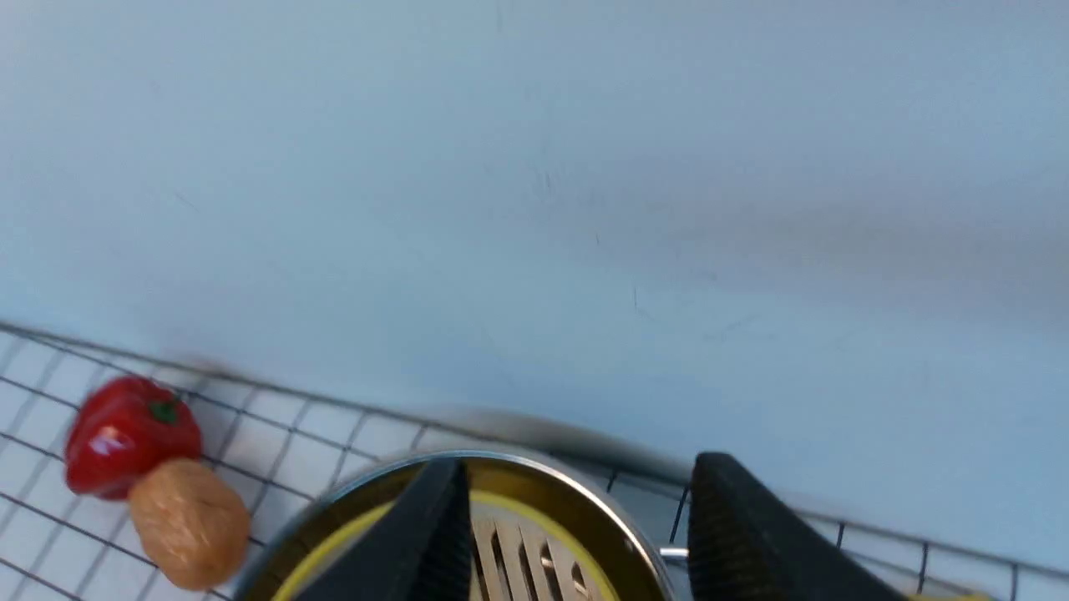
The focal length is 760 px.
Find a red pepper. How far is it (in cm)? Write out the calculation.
Location: (135, 431)
Edges: (97, 390), (143, 474)
Size in pixels = √((143 - 97)² + (474 - 390)²) = 96 px
True size ≈ 6.8 cm
Distance from the camera = focal length · true size / size in pixels = 760 · 6.8 / 96 = 53.8 cm
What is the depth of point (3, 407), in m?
0.644
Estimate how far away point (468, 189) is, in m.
0.285
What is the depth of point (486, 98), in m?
0.234
